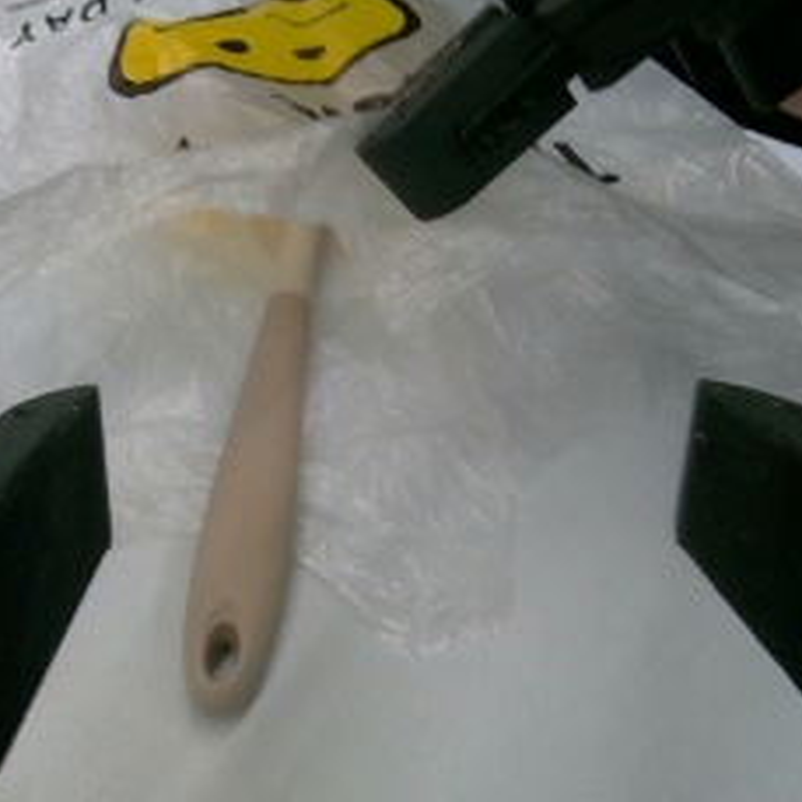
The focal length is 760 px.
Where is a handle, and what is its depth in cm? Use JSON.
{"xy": [243, 562], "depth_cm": 18.5}
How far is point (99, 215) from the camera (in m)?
0.266
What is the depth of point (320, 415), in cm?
23.0
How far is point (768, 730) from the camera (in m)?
0.179
